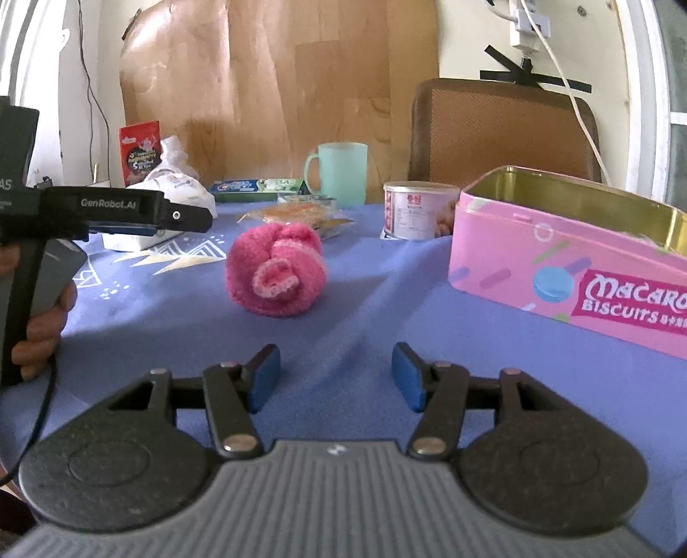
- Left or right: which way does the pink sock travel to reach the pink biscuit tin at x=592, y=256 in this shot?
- right
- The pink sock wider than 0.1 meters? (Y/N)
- N
